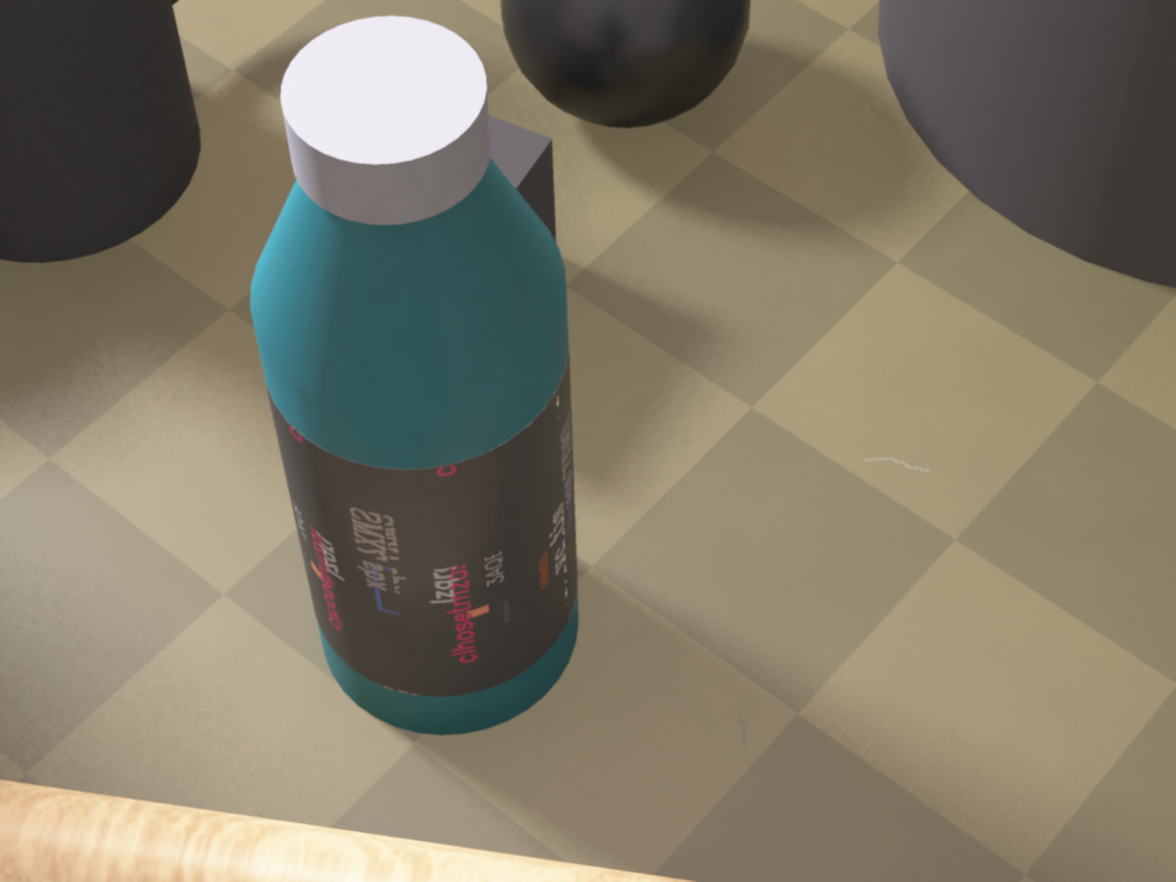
Question: What depth does the camera see point (242, 284) at in centimeters?
Answer: 50.3 centimeters.

Question: Based on this photo, what's the distance between point (475, 566) and the bottle seen at (419, 384) in centimeters?
Answer: 5.1 centimeters.

Question: Distance from camera to the bottle seen at (419, 384): does it exceed 50 centimeters? Reply YES or NO.
Answer: NO.

Question: i need the depth for point (81, 843)
Give it in centimeters.
Answer: 39.6 centimeters.

Question: Depth-wise, which is further back, point (256, 252) or point (415, 676)?
Answer: Point (256, 252).

Question: Say the depth of point (475, 566). Give it in centimeters.
Answer: 39.1 centimeters.

Question: Check: point (193, 416) nearer than 21 centimeters to camera? Reply YES or NO.
Answer: NO.

